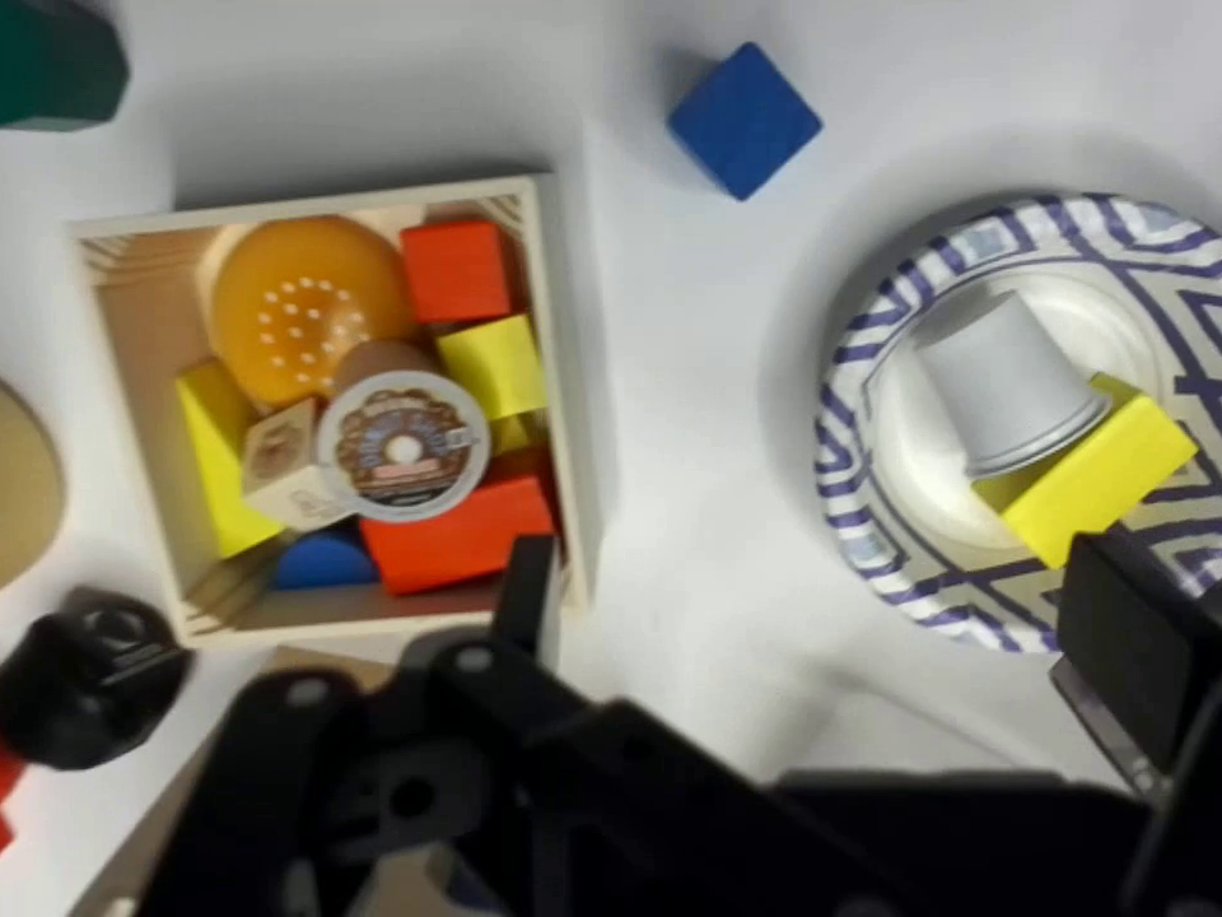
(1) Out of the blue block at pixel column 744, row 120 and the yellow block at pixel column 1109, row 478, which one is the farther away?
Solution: yellow block
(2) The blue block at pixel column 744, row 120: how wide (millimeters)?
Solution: 31
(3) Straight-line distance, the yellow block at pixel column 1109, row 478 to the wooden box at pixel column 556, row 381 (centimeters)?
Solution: 18.1
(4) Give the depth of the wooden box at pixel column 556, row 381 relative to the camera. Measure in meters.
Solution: 0.268
